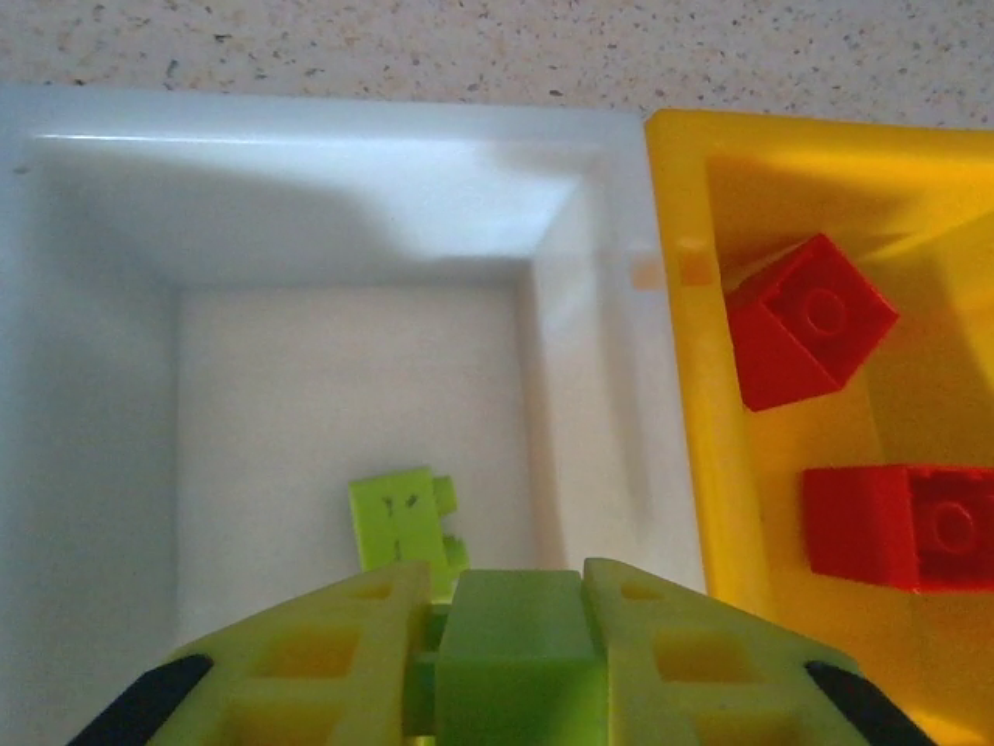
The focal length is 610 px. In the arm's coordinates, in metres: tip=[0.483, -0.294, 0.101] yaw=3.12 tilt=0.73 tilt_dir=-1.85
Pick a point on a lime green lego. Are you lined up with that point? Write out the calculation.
Lime green lego: at (517, 669)
Spot straight below the gripper: (505, 594)
Gap right in the picture ≈ -0.005 m
Gap up in the picture ≈ -0.004 m
Picture right, in the arm's axes = (cos(yaw), sin(yaw)) = (cos(3.12), sin(3.12)) = (-1.000, 0.022)
Picture up, in the arm's axes = (-sin(yaw), cos(yaw)) = (-0.022, -1.000)
Move = gap right * picture right + gap up * picture up = -0.005 * (-1.000, 0.022) + (-0.004) * (-0.022, -1.000) = (0.005, 0.004) m
Goal = tip + move = (0.483, -0.294) + (0.005, 0.004) = (0.488, -0.290) m
Distance to move = sqrt(0.005^2 + 0.004^2) = 0.006 m
Lined up (within 0.02 m)? 0.006 < 0.02, so yes
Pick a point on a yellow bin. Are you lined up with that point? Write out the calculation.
Yellow bin: at (691, 389)
Spot straight below the gripper: (505, 594)
Gap right in the picture ≈ 0.035 m
Gap up in the picture ≈ 0.035 m
Picture right, in the arm's axes = (cos(yaw), sin(yaw)) = (cos(3.12), sin(3.12)) = (-1.000, 0.022)
Picture up, in the arm's axes = (-sin(yaw), cos(yaw)) = (-0.022, -1.000)
Move = gap right * picture right + gap up * picture up = 0.035 * (-1.000, 0.022) + 0.035 * (-0.022, -1.000) = (-0.036, -0.034) m
Goal = tip + move = (0.483, -0.294) + (-0.036, -0.034) = (0.447, -0.328) m
Distance to move = sqrt((-0.036)^2 + (-0.034)^2) = 0.050 m
Lined up (within 0.02 m)? 0.050 >= 0.02, so no
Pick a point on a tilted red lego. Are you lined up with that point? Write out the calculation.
Tilted red lego: at (808, 319)
Spot straight below the gripper: (505, 594)
Gap right in the picture ≈ 0.091 m
Gap up in the picture ≈ 0.063 m
Picture right, in the arm's axes = (cos(yaw), sin(yaw)) = (cos(3.12), sin(3.12)) = (-1.000, 0.022)
Picture up, in the arm's axes = (-sin(yaw), cos(yaw)) = (-0.022, -1.000)
Move = gap right * picture right + gap up * picture up = 0.091 * (-1.000, 0.022) + 0.063 * (-0.022, -1.000) = (-0.092, -0.061) m
Goal = tip + move = (0.483, -0.294) + (-0.092, -0.061) = (0.391, -0.355) m
Distance to move = sqrt((-0.092)^2 + (-0.061)^2) = 0.110 m
Lined up (within 0.02 m)? 0.110 >= 0.02, so no
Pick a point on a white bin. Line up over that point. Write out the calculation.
White bin: at (309, 202)
Spot straight below the gripper: (505, 594)
Gap right in the picture ≈ -0.038 m
Gap up in the picture ≈ 0.076 m
Picture right, in the arm's axes = (cos(yaw), sin(yaw)) = (cos(3.12), sin(3.12)) = (-1.000, 0.022)
Picture up, in the arm's axes = (-sin(yaw), cos(yaw)) = (-0.022, -1.000)
Move = gap right * picture right + gap up * picture up = -0.038 * (-1.000, 0.022) + 0.076 * (-0.022, -1.000) = (0.036, -0.077) m
Goal = tip + move = (0.483, -0.294) + (0.036, -0.077) = (0.519, -0.371) m
Distance to move = sqrt(0.036^2 + (-0.077)^2) = 0.085 m
Lined up already (within 0.02 m)? 0.085 >= 0.02, so no
